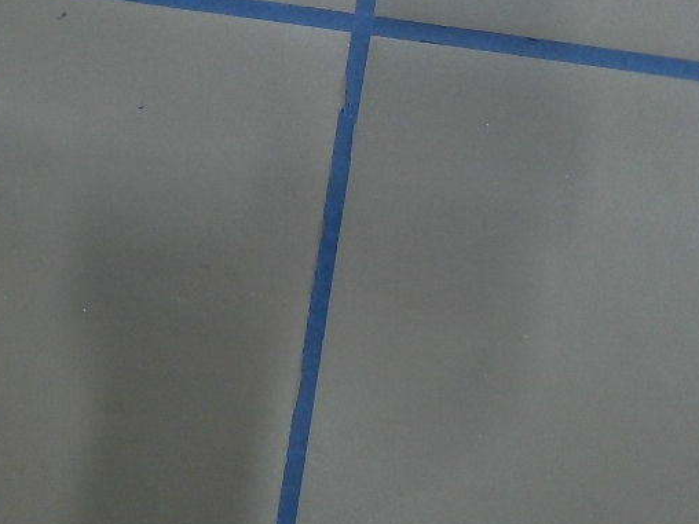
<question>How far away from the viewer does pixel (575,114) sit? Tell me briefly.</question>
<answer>About 33.5 centimetres.</answer>
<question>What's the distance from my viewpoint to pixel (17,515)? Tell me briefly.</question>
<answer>Around 34.2 centimetres.</answer>
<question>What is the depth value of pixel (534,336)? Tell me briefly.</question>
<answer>Close to 33.8 centimetres.</answer>
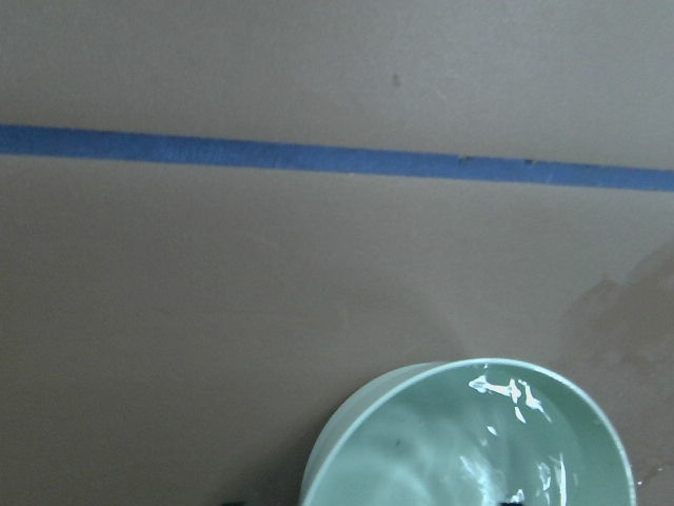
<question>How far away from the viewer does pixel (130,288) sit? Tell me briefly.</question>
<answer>About 17.1 centimetres.</answer>
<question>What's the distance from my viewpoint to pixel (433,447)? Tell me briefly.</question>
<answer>Around 18.9 centimetres.</answer>
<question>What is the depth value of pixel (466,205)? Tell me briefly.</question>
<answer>Close to 20.0 centimetres.</answer>
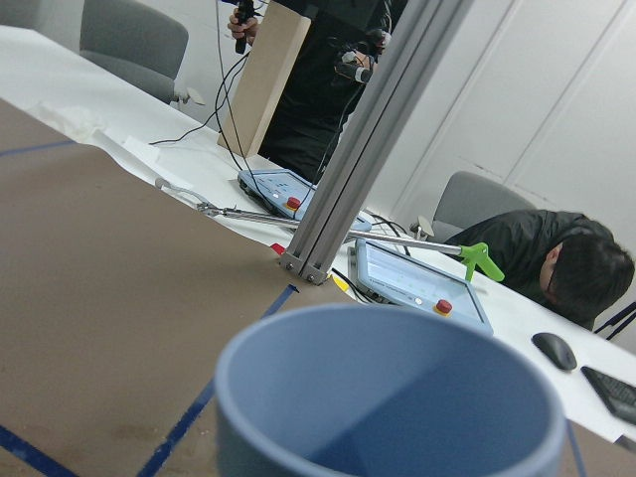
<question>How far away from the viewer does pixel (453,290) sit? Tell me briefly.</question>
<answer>About 102.5 centimetres.</answer>
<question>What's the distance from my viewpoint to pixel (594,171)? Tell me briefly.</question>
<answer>Around 224.3 centimetres.</answer>
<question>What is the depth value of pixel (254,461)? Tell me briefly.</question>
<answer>Close to 12.9 centimetres.</answer>
